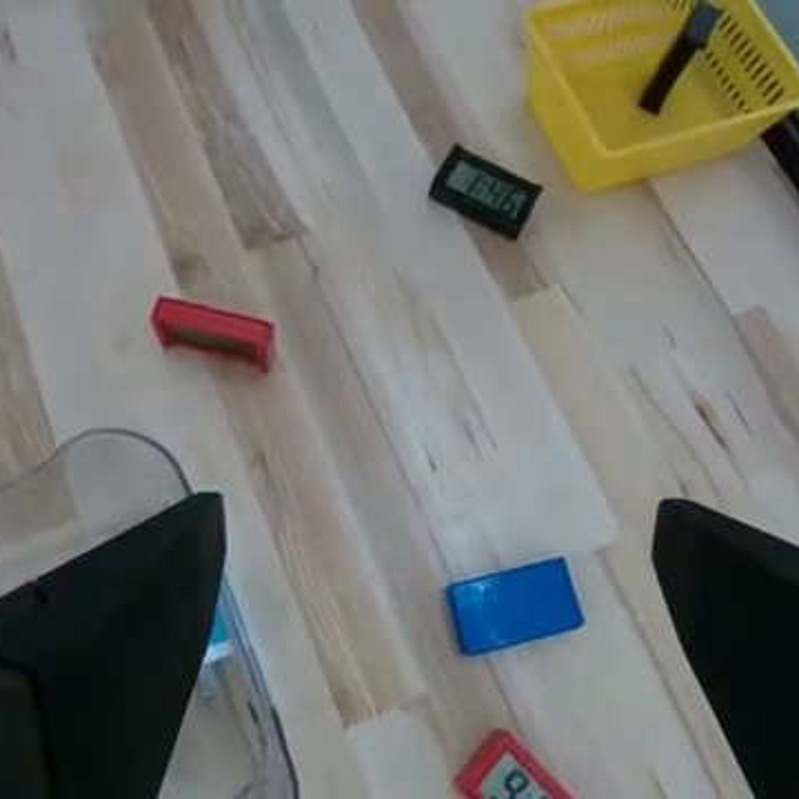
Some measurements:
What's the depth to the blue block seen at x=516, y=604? 0.357 m.
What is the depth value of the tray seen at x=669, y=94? 0.495 m.
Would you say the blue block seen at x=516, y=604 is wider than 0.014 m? Yep.
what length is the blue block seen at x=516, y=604 0.064 m.
